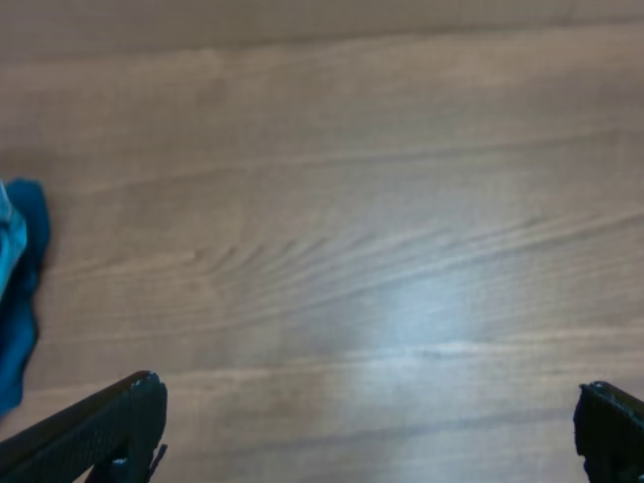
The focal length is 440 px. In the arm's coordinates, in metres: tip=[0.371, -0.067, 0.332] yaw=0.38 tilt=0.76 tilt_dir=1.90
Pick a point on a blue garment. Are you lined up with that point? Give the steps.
Blue garment: pixel (14, 330)
Going straight down, the gripper lands at: (354, 384)
Error right in the image ≈ -0.312 m
Error up in the image ≈ 0.041 m
Image right, in the arm's axes = (cos(yaw), sin(yaw)) = (cos(0.38), sin(0.38)) = (0.929, 0.371)
Image up, in the arm's axes = (-sin(yaw), cos(yaw)) = (-0.371, 0.929)
Move = error right × image right + error up × image up = -0.312 × (0.929, 0.371) + 0.041 × (-0.371, 0.929) = (-0.305, -0.078) m
New position = tip + move = (0.371, -0.067) + (-0.305, -0.078) = (0.066, -0.145) m
Distance to move = √((-0.305)² + (-0.078)²) = 0.315 m
Lined up (within 0.02 m)? 0.315 ≥ 0.02, so no
